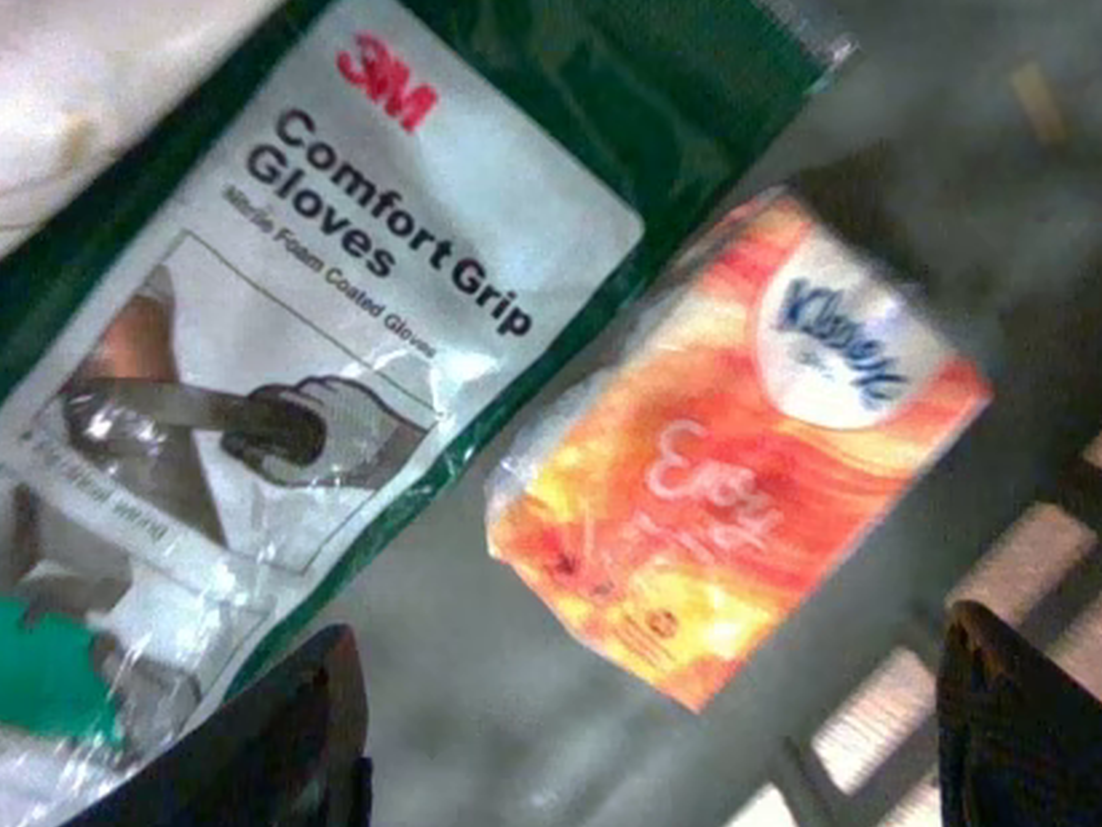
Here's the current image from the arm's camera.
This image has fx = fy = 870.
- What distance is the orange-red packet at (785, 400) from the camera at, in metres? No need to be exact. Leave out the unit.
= 0.13
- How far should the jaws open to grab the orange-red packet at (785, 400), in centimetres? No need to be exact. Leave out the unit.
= 5
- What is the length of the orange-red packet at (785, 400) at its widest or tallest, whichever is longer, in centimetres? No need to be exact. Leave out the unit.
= 8
